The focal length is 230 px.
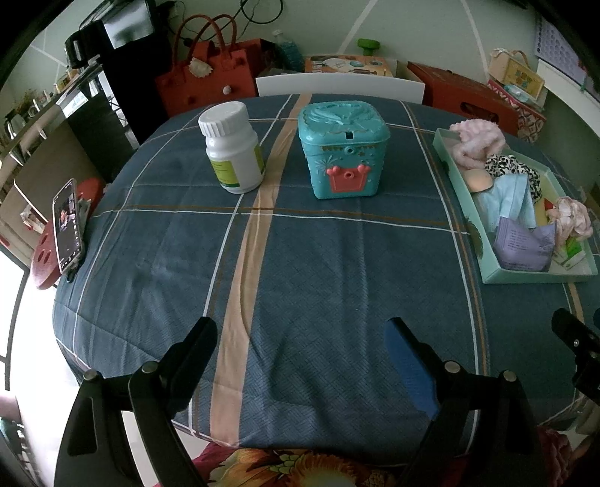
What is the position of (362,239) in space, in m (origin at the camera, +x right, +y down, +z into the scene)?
(0.059, -0.017, 0.207)

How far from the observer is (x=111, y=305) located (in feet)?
0.632

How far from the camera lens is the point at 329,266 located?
19.7 cm

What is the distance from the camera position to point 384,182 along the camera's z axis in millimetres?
243

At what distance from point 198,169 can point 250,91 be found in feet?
1.094

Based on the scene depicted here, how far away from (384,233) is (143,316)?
251mm

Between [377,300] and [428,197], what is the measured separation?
0.465 ft

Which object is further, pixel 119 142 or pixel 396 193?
pixel 119 142

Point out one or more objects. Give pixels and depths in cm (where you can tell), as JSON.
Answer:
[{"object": "white pill bottle", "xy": [233, 149], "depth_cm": 20.5}, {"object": "teal toy box", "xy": [343, 148], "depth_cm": 17.6}, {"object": "mint-green tray", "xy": [525, 278]}, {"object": "stand", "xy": [72, 272]}]

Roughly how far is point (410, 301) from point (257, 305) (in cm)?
12.7

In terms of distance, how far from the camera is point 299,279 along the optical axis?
0.194 m

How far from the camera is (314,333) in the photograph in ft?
0.555

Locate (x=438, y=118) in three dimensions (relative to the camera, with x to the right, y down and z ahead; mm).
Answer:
(276, -276, 332)

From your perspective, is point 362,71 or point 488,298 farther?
point 362,71

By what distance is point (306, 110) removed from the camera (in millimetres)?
195

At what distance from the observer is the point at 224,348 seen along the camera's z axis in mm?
168

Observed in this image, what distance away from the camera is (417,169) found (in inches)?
9.86

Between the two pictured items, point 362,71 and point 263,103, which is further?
point 362,71
